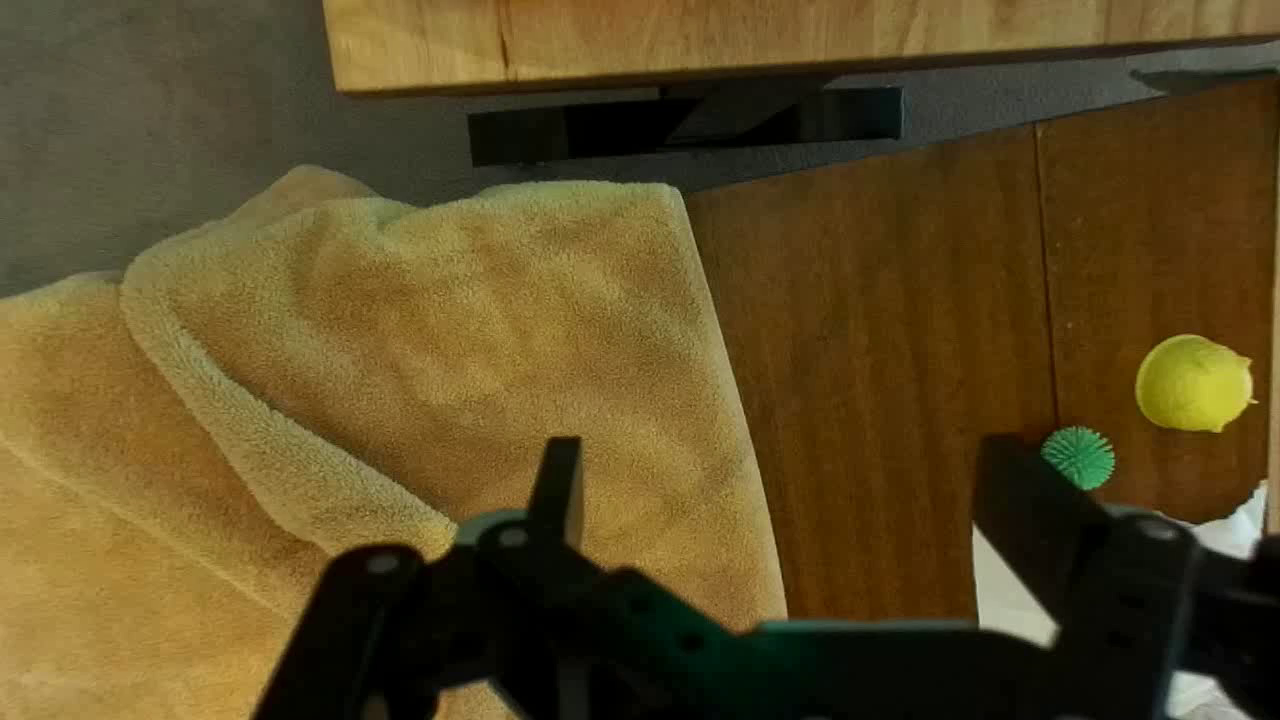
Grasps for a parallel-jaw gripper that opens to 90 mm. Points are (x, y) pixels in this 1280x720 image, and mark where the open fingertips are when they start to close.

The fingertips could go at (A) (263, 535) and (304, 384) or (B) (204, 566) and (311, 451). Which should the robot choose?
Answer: A

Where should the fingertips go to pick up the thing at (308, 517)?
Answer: [[235, 486], [319, 402]]

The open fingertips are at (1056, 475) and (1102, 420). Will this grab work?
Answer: Yes

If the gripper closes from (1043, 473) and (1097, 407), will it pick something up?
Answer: Yes

